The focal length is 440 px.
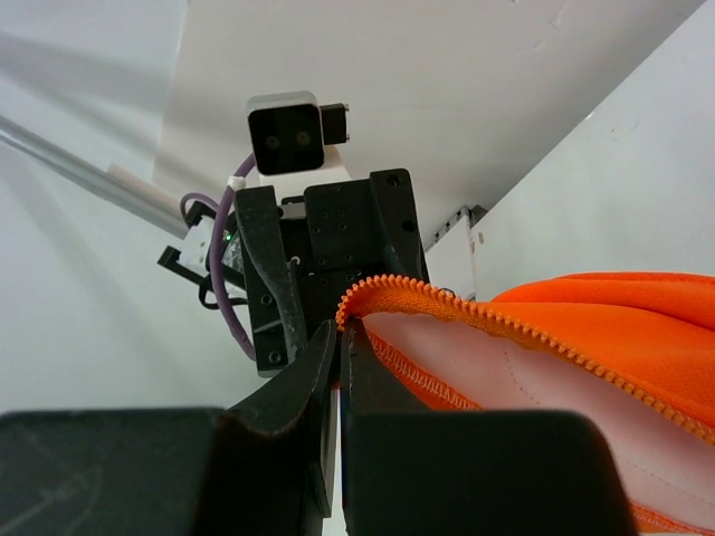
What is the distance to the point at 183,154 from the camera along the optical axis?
2.585 feet

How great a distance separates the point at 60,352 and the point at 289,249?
3.419 ft

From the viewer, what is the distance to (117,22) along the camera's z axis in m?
0.640

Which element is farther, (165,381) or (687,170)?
(165,381)

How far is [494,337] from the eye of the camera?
15.0 cm

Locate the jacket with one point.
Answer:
(625, 335)

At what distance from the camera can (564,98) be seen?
61.6 cm

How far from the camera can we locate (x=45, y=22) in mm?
656

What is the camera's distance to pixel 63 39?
0.670 meters

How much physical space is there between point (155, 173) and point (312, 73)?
1.257 feet

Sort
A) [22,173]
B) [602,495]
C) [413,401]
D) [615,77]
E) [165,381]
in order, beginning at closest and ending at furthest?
[602,495]
[413,401]
[615,77]
[22,173]
[165,381]

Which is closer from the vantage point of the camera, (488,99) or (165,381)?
(488,99)

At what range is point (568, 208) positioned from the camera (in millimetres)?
516

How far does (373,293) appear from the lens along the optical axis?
0.477 feet

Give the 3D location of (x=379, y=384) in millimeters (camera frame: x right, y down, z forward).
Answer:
(4, 23, 88)

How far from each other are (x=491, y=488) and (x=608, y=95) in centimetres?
66.1

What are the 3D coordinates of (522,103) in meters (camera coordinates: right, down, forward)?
(0.233, -0.241, 0.629)

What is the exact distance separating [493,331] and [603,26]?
0.582 metres
